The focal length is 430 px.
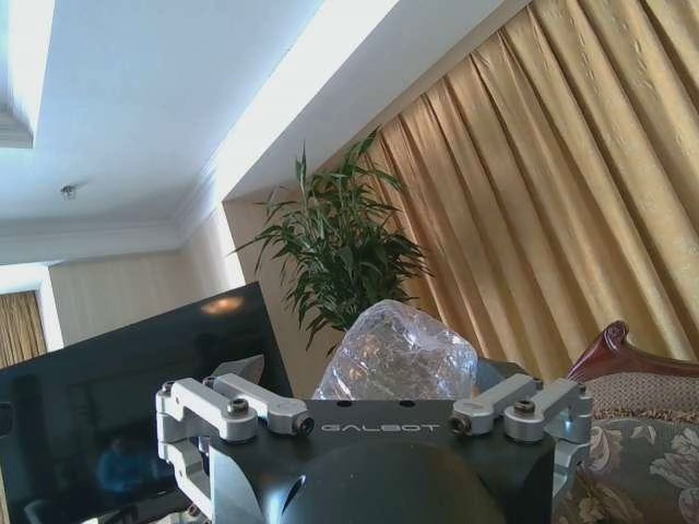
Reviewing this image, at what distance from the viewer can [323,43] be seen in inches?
74.94

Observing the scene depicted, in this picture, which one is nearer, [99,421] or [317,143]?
[99,421]

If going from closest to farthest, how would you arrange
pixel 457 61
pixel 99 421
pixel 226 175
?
pixel 99 421, pixel 457 61, pixel 226 175

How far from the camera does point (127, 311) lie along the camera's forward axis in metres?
3.07

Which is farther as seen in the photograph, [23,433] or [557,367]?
[557,367]

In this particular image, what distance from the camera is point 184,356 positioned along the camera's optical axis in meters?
2.25

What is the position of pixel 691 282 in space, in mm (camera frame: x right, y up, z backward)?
(1382, -70, -1682)

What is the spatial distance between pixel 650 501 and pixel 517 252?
129.7cm

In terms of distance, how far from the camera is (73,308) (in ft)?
9.23

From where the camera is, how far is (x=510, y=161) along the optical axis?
7.132ft

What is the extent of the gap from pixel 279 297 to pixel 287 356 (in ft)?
1.28

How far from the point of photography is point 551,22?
195.1 cm

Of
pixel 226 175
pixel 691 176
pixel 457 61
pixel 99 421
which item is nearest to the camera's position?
pixel 691 176

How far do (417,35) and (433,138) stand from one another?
0.73 metres

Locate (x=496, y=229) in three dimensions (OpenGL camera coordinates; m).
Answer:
(0.811, 0.187, -2.275)

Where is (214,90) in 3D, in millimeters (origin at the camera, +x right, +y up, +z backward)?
(-666, 898, -2182)

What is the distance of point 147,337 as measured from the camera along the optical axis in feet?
7.18

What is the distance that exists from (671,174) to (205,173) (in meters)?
2.56

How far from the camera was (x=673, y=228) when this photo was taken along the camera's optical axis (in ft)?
5.58

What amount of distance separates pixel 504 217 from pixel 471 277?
38.8 cm

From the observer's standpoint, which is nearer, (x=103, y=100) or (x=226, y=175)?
(x=103, y=100)

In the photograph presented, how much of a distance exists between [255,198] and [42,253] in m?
1.50

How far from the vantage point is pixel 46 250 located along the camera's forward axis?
114.27 inches
